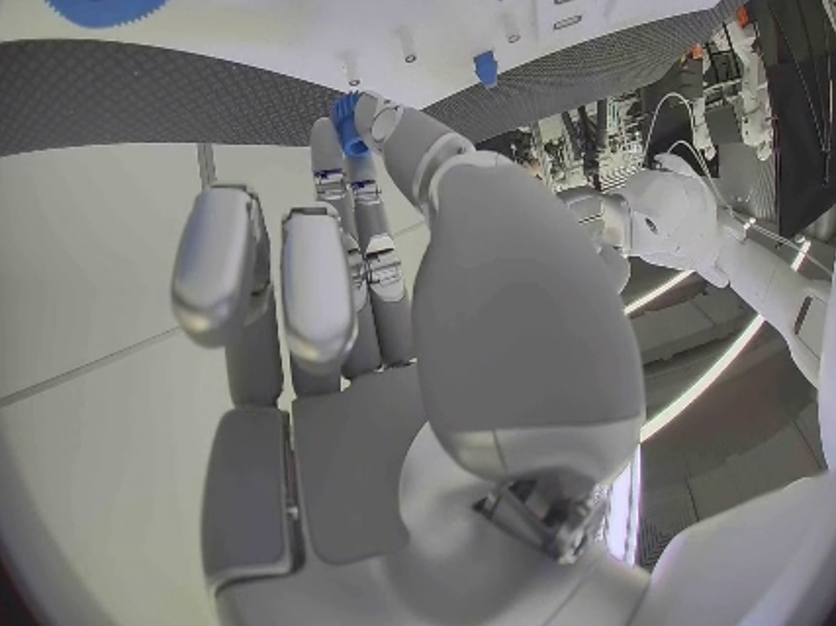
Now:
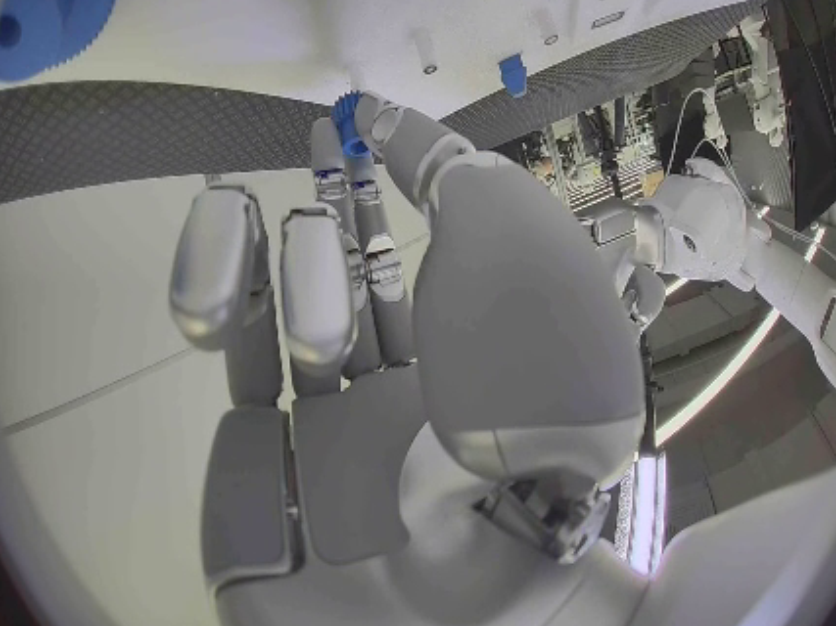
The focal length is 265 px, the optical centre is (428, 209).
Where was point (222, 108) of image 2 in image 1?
[236, 81]
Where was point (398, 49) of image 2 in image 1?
[385, 42]
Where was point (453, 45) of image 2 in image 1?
[431, 41]
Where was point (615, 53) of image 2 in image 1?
[586, 55]
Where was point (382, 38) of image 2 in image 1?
[372, 32]
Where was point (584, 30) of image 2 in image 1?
[546, 31]
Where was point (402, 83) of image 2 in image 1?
[389, 70]
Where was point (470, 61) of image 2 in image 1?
[447, 55]
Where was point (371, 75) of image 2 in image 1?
[362, 62]
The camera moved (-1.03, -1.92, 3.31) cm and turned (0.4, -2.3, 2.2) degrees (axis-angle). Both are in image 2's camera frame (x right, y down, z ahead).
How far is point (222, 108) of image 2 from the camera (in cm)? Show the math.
Match in image 1: (236, 81)
Lens distortion: too large to triangulate
Estimated depth ≈ 13.3 cm
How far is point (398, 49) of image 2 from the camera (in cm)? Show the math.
Match in image 1: (385, 42)
Lens distortion: too large to triangulate
Estimated depth ≈ 14.2 cm
